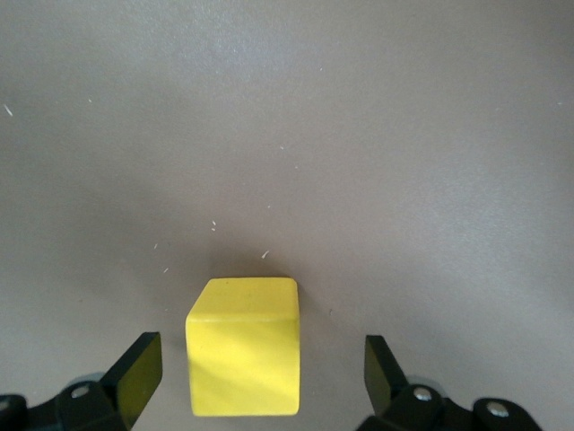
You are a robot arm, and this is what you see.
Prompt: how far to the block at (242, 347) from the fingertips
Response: Estimated at 1.9 centimeters.

